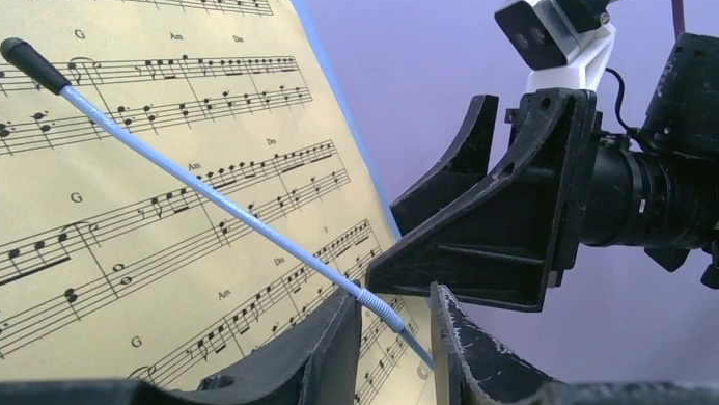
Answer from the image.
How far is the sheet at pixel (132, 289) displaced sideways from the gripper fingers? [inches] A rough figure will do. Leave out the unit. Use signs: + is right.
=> -3
